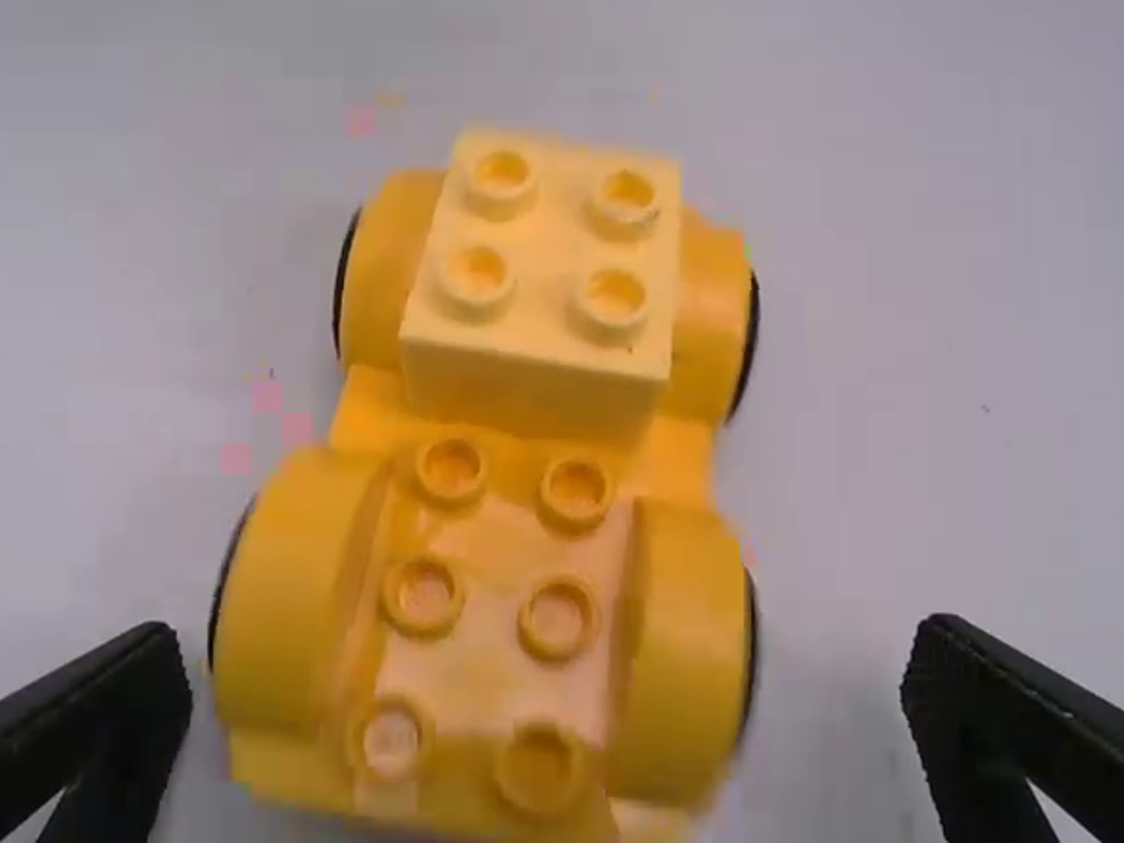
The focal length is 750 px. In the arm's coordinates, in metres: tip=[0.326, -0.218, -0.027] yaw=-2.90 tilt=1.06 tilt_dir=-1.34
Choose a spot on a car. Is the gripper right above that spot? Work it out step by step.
Car: at (506, 651)
Spot straight below the gripper: (548, 661)
Error right in the image ≈ -0.005 m
Error up in the image ≈ -0.002 m
Image right, in the arm's axes = (cos(yaw), sin(yaw)) = (cos(-2.90), sin(-2.90)) = (-0.971, -0.239)
Image up, in the arm's axes = (-sin(yaw), cos(yaw)) = (0.239, -0.971)
Move = error right × image right + error up × image up = -0.005 × (-0.971, -0.239) + (-0.002) × (0.239, -0.971) = (0.004, 0.003) m
Goal = tip + move = (0.326, -0.218) + (0.004, 0.003) = (0.330, -0.215) m
Distance to move = √(0.004² + 0.003²) = 0.005 m
Lined up (within 0.02 m)? 0.005 < 0.02, so yes
